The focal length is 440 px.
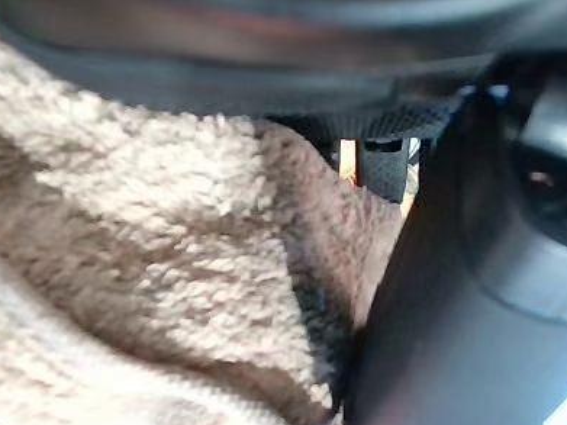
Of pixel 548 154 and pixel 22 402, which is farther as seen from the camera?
pixel 22 402

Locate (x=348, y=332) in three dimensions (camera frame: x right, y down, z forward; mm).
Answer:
(12, 22, 78)

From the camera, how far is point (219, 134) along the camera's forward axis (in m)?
0.075

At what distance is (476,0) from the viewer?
1.97 inches

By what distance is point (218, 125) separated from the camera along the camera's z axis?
75 millimetres

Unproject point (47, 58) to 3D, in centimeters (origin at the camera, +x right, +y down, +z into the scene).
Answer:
(-3.4, -2.2, 7.3)

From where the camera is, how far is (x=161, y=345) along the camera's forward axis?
0.240 feet

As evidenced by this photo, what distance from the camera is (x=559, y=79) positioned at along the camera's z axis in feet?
0.161

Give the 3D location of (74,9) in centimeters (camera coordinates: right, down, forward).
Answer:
(-2.6, -2.6, 6.4)

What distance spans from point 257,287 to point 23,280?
4.0 cm

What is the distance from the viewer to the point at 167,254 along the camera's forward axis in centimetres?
7.5

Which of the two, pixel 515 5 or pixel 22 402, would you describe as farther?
pixel 22 402

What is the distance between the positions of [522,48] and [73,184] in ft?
0.240

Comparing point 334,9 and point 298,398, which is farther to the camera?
point 298,398

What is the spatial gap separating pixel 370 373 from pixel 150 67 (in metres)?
0.058

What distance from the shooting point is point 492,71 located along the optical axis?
0.058 metres

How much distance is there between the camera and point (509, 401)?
2.42 inches

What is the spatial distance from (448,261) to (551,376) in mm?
22

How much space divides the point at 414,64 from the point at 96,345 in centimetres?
6.6

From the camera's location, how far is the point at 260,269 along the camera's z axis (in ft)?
0.240
